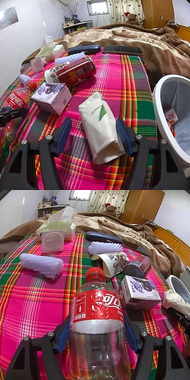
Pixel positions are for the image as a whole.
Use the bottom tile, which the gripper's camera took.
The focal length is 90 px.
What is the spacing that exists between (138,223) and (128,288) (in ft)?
6.854

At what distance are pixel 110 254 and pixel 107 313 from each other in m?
0.141

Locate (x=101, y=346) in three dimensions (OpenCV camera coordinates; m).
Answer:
(0.006, 0.055, 0.066)

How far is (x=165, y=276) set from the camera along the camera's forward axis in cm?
66.0

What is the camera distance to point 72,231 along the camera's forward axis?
0.835ft

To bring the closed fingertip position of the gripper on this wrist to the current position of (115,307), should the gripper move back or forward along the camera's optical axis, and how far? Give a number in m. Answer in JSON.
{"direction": "back", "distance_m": 0.033}

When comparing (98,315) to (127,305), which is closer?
(98,315)

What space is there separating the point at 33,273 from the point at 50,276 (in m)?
0.051

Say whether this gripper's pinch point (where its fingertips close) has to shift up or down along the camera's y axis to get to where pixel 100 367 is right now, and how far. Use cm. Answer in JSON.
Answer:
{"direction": "down", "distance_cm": 2.4}

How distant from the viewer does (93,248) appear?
22.4 cm

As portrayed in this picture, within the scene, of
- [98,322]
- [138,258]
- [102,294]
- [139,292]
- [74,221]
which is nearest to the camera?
[98,322]

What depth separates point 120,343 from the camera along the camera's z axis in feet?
0.236

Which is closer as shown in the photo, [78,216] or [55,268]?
[55,268]

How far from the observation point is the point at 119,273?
0.211 metres

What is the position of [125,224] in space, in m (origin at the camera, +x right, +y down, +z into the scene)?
(0.501, -1.040, 1.193)

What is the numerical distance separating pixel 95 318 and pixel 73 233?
0.974ft

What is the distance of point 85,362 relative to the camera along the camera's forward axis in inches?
2.26

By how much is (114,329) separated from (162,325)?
0.143 m

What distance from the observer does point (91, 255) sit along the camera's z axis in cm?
23.6

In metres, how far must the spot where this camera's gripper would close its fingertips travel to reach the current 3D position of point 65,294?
0.063

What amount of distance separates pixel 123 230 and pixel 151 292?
889mm

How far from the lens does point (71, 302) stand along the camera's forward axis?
0.447 feet

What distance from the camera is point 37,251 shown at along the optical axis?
8.34 inches

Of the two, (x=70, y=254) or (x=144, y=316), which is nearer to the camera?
(x=144, y=316)

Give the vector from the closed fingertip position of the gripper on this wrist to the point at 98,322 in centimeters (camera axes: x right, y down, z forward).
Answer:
(-0.2, -1.2, -4.9)

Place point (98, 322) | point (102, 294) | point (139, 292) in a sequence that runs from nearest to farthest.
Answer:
point (98, 322)
point (102, 294)
point (139, 292)

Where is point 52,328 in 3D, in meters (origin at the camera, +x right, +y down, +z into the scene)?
(-0.059, 0.058, 0.103)
